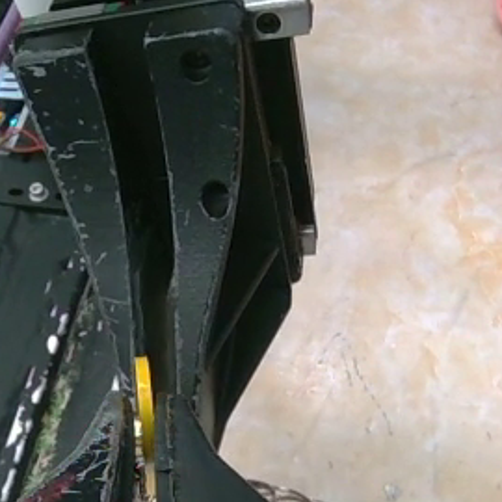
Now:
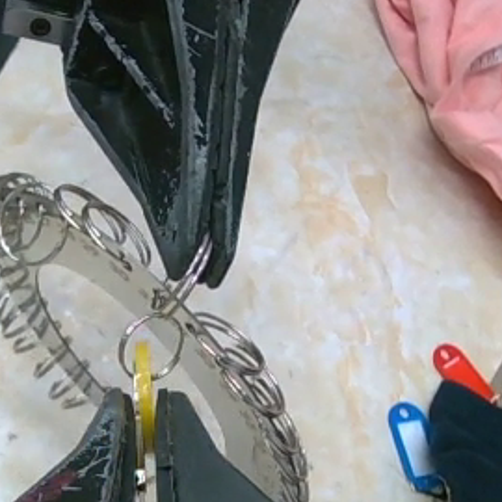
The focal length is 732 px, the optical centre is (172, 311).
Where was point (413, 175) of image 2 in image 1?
out of view
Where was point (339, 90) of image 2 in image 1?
[484, 129]
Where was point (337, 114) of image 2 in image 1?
[486, 154]
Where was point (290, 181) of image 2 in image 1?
[450, 238]
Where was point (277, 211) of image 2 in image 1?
[442, 272]
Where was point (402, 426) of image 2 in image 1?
out of view
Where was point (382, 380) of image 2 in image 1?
out of view
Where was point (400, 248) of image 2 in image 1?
out of view
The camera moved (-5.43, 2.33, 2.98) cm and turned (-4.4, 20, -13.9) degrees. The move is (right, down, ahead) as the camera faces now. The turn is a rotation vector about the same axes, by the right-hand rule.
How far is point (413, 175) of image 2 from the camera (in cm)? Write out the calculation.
Same point in image 1: out of view, so can't triangulate
Depth ≈ 48.9 cm
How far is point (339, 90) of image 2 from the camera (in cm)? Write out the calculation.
Same point in image 1: (484, 129)
Lens distortion: small
Without the rotation = (484, 129) rotated by (4.4, -20, 13.9) degrees = (254, 133)
Shift in x = 254 - 339 = -85 px
Pixels from centre = 254 - 172 = 82 px
Depth = (focal length · move right - pixels from centre · move ahead) / shift = (732 · (-5.43) - 82 · 2.98) / (-85) = (-3974.76 - 244.36) / (-85) = -4219.12 / (-85) = 49.6 cm
